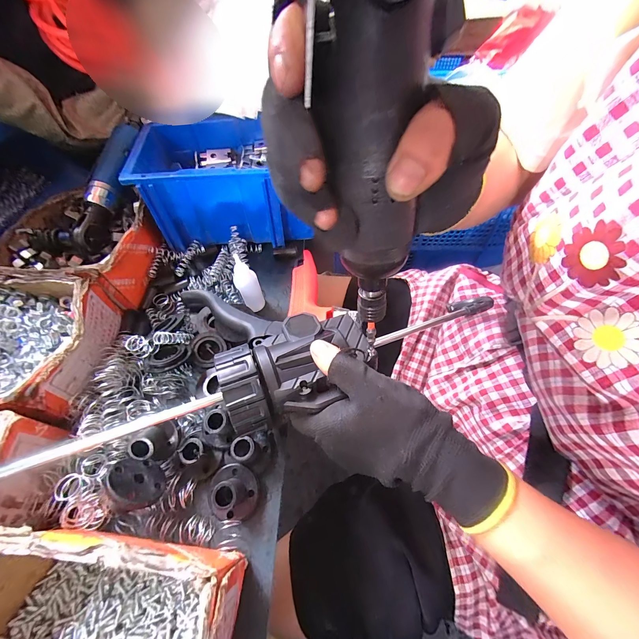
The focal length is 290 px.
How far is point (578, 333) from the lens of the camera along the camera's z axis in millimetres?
183

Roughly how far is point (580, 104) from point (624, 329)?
0.537 ft

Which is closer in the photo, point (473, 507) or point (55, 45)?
point (473, 507)

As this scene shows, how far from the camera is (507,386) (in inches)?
11.39

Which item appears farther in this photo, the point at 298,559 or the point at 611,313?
the point at 298,559

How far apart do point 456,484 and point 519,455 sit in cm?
15.2

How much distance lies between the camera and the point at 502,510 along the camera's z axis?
16.5cm

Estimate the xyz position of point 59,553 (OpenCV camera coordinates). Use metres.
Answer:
(-0.157, 0.141, 0.175)

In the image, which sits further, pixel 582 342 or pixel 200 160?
pixel 200 160

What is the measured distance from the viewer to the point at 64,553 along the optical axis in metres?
0.175

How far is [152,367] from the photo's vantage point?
0.280 meters

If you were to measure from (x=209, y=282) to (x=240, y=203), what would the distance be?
0.106 meters

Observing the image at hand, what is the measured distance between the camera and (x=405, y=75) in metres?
0.106

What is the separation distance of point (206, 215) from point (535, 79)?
1.120 feet

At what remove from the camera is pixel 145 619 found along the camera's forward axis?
0.201 metres

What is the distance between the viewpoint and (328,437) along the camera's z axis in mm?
206

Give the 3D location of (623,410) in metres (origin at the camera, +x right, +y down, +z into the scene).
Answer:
(0.179, 0.054, 0.170)

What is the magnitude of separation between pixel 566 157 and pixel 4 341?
528 mm

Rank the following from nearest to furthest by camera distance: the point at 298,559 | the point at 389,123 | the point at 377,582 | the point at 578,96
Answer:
the point at 389,123
the point at 578,96
the point at 377,582
the point at 298,559

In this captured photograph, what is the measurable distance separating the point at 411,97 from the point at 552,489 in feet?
1.088

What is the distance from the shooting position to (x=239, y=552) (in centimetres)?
23.0

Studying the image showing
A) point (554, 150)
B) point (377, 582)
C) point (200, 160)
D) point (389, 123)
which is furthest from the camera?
point (200, 160)

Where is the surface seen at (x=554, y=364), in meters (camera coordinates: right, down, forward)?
(0.179, 0.034, 0.221)
